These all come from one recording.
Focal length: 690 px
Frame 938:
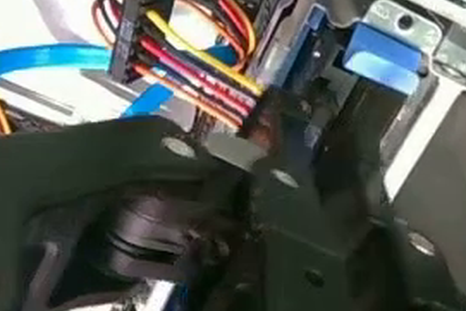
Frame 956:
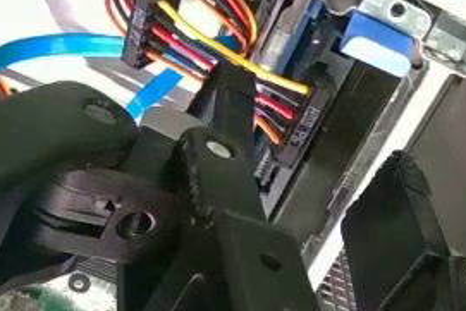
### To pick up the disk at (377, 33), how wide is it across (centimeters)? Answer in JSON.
{"value_cm": 1.1}

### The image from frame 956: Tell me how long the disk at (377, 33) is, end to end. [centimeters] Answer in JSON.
{"value_cm": 1.7}

